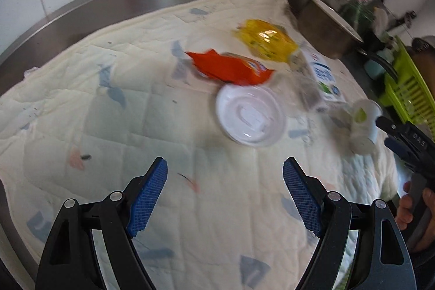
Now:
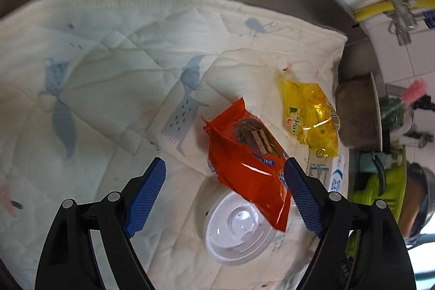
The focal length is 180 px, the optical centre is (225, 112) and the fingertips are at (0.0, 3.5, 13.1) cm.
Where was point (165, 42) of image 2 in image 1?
[156, 40]
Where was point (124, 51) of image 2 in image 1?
[137, 52]
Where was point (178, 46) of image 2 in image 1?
[163, 40]
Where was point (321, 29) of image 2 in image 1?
out of view
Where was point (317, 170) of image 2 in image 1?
[300, 71]
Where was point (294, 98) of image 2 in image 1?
[250, 37]
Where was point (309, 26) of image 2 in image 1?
out of view
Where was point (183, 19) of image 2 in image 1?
[158, 25]
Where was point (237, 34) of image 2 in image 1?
[192, 21]
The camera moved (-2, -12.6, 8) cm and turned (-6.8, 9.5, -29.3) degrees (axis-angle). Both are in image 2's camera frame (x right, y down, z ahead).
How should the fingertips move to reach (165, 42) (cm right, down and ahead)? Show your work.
Match in image 1: (156, 40)
Lens distortion: too large to triangulate
Depth ~ 13.4 cm
Right of the camera ~ -4.9 cm
Down from the camera ~ -5.8 cm
From the fingertips = (right, down, depth) - fingertips = (-4.9, -5.8, 13.4) - (0.0, 3.5, 13.1) = (-4.9, -9.3, 0.3) cm
Between the fingers? no
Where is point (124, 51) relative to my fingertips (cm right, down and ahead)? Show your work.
Match in image 1: (137, 52)
Lens distortion: too large to triangulate
Depth ~ 11.7 cm
Right of the camera ~ -7.8 cm
Down from the camera ~ -4.7 cm
From the fingertips = (right, down, depth) - fingertips = (-7.8, -4.7, 11.7) - (0.0, 3.5, 13.1) = (-7.8, -8.2, -1.4) cm
Between the fingers? no
